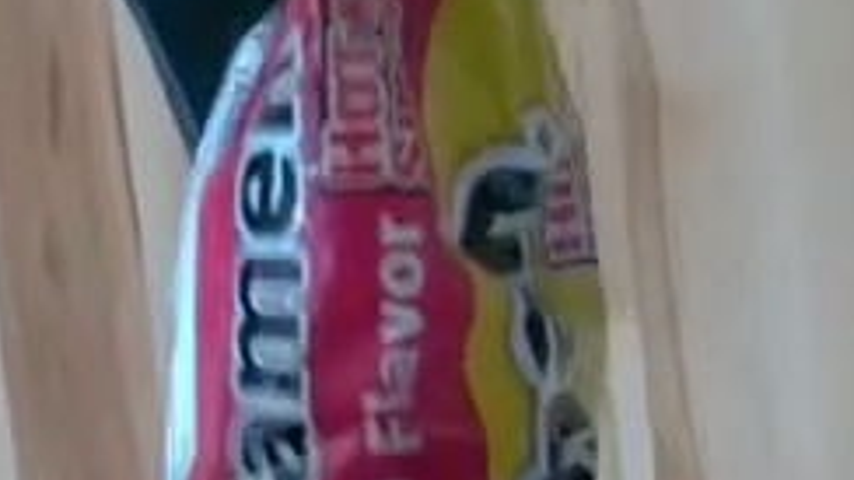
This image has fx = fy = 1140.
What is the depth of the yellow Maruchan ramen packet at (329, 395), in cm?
8.3
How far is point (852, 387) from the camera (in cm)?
29.8
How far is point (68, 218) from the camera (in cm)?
31.6
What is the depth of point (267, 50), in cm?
8.1
